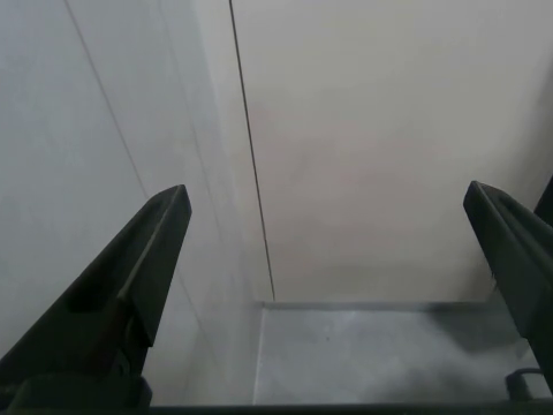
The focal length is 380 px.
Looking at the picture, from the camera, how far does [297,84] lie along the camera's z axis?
0.453 metres

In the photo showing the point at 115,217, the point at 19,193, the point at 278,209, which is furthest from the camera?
the point at 278,209

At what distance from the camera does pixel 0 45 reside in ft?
0.489

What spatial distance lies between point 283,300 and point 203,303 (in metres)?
0.374

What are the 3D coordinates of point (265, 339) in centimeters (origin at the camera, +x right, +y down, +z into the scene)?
(-2.1, 26.4, 75.4)

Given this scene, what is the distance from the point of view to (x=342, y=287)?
2.293 ft

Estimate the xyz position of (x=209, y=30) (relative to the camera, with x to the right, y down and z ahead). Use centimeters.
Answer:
(-7.3, -19.4, 42.3)

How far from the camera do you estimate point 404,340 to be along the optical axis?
0.740 metres

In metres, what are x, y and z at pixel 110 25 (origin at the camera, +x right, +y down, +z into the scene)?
(-0.096, -0.105, 0.226)

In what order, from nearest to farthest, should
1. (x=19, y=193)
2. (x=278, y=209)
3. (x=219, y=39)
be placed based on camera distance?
(x=19, y=193), (x=219, y=39), (x=278, y=209)

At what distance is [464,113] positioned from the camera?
45.6 centimetres

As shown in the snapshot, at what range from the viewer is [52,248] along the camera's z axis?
0.172m

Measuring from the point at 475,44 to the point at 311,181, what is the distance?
263mm

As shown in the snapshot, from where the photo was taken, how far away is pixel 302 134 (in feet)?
1.626

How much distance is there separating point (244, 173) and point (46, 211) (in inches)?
15.22

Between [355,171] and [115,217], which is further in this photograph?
[355,171]

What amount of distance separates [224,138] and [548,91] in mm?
406

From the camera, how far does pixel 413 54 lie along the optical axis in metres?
0.416

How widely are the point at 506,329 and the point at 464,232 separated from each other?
1.073 ft

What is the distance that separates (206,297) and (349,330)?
0.443 meters

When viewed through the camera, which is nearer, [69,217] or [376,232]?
[69,217]

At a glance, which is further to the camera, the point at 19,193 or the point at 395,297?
the point at 395,297

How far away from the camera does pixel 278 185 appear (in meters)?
0.553
